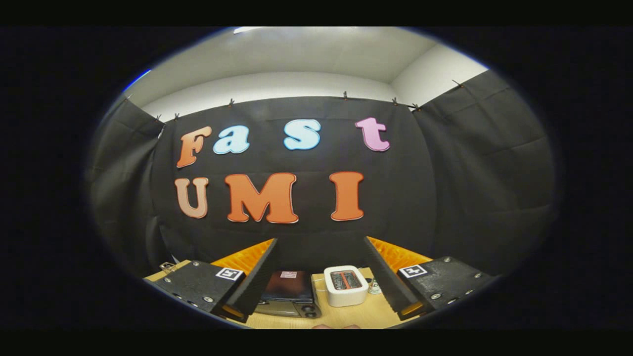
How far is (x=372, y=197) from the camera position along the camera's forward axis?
0.817 metres

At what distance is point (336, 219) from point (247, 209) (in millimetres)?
455

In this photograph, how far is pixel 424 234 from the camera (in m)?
0.806

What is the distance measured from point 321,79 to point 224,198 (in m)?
2.193

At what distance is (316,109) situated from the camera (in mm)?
874

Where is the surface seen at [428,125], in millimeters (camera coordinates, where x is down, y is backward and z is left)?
(-458, -845, -726)

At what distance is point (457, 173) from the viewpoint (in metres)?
0.679

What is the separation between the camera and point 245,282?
0.074 meters

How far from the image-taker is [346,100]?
88.9 cm

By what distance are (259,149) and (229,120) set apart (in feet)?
1.167

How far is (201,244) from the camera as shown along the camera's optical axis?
73.1 cm

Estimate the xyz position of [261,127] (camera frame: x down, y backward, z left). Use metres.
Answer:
(-0.371, -0.829, 0.335)

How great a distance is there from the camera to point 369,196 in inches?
32.15

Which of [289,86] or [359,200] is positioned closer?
[359,200]

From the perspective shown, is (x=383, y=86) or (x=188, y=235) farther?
(x=383, y=86)

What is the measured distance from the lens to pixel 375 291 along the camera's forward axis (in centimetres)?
46.3

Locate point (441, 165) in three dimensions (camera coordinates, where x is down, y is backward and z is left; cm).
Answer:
(-13.6, -79.3, -74.5)

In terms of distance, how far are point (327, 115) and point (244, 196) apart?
2.259 ft

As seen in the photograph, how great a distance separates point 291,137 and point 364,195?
51.9 centimetres

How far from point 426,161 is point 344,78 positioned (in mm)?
2016
